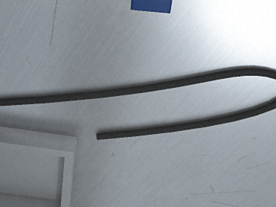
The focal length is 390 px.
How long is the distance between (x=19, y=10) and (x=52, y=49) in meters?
0.031

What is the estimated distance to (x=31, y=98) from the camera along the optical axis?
10.52 inches

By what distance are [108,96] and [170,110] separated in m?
0.045

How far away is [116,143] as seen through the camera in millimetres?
294

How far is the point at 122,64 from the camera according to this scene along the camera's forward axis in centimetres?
25.5

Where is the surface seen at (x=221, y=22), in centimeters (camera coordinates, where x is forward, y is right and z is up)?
(23.8, 5.0, 4.8)

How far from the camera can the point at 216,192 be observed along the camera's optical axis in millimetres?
324

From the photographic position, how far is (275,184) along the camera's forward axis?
31.7cm

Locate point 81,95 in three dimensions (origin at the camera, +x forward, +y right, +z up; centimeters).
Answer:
(26.4, -3.8, 0.5)

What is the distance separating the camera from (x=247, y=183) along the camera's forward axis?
1.042 ft

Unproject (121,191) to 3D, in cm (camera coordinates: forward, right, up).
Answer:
(32.5, -1.4, -7.4)

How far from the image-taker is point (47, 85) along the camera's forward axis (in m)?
0.265

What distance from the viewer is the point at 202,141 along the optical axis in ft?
0.960

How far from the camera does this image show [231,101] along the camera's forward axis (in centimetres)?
27.1
